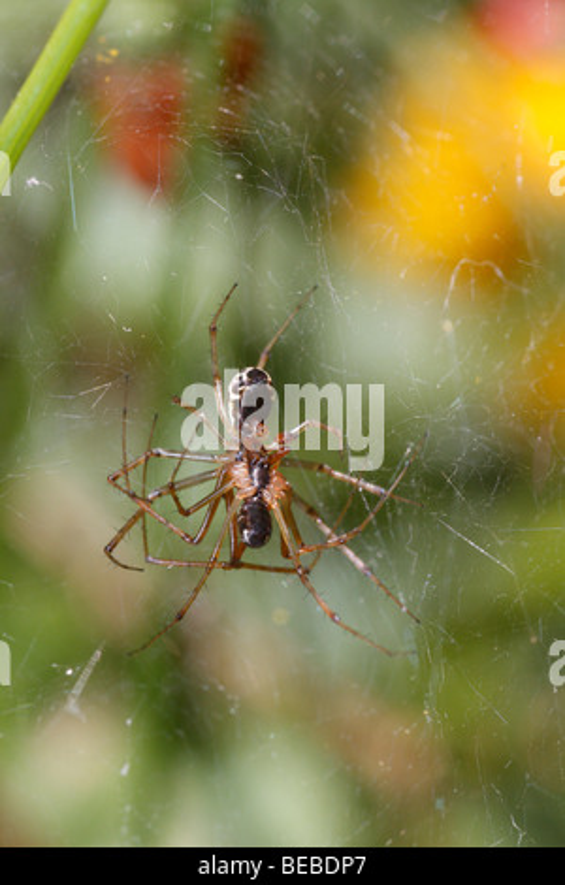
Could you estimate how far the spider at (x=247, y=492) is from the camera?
It's about 7.5 centimeters away.

